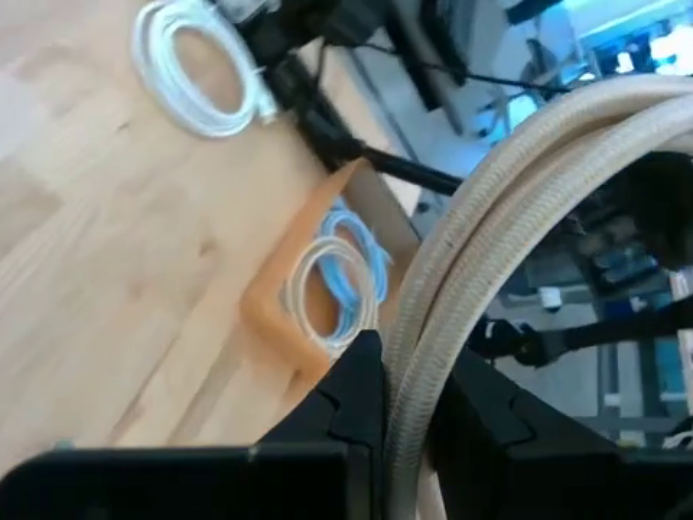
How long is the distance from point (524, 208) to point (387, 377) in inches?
1.50

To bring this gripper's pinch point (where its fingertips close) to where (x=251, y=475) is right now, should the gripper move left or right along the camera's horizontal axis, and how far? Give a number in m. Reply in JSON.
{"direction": "left", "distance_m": 0.020}

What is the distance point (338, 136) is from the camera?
0.615 m

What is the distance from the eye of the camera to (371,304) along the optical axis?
585mm

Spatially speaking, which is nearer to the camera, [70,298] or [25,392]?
[25,392]

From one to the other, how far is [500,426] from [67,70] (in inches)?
17.98

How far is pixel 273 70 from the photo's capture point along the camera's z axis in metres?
0.569

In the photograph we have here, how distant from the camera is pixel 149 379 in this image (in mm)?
401

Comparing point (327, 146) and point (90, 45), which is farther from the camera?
point (327, 146)

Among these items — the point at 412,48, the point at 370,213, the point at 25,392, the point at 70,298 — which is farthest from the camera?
the point at 412,48

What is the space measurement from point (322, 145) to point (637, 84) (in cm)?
55.0

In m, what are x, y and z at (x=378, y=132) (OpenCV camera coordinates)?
(0.055, -0.213, 0.780)

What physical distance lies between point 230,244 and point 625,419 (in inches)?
128.77

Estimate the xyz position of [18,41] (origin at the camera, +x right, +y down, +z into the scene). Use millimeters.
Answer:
(-257, -171, 369)

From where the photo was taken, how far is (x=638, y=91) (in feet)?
0.294

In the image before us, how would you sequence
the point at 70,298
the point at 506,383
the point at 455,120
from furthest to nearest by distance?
the point at 455,120 → the point at 70,298 → the point at 506,383

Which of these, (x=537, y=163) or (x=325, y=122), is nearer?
(x=537, y=163)

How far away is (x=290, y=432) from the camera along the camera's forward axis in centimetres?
6.2

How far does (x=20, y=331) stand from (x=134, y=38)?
0.290 m

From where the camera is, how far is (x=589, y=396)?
3094 mm

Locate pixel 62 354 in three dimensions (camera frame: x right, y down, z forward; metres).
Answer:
(-0.213, 0.071, 0.352)

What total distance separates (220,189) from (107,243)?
0.137 metres

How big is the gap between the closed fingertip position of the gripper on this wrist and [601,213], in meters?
0.166

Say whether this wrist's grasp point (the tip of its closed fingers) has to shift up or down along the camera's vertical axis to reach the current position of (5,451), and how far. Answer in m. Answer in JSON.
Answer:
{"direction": "down", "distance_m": 0.108}

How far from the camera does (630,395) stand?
10.096ft

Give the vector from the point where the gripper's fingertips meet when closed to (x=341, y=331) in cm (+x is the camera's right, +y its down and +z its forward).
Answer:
(-1.8, 6.7, 46.1)

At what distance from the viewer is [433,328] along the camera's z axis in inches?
3.23
